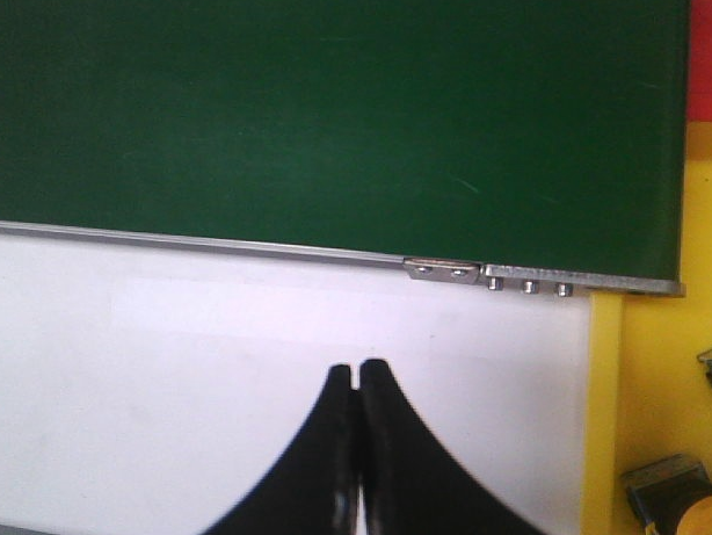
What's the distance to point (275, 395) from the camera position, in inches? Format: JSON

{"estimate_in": 12.5}

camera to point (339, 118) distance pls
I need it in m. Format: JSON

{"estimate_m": 0.255}

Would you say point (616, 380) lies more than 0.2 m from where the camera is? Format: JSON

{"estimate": true}

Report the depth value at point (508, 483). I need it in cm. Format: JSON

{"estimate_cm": 29.6}

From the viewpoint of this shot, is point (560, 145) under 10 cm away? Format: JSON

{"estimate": false}

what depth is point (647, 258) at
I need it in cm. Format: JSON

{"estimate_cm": 23.3}

